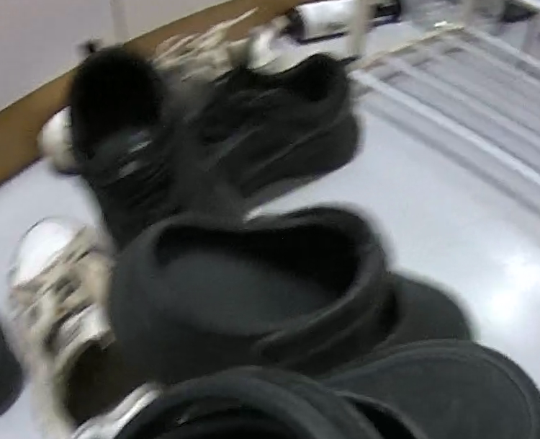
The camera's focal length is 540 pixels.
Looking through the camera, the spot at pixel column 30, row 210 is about 55.8 cm away.
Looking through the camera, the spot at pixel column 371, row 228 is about 30.2 cm away.
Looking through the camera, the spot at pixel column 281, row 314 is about 30.6 cm away.
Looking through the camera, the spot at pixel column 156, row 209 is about 37.8 cm away.
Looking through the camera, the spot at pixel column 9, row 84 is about 53.2 cm away.
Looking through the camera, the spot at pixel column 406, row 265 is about 46.8 cm away.
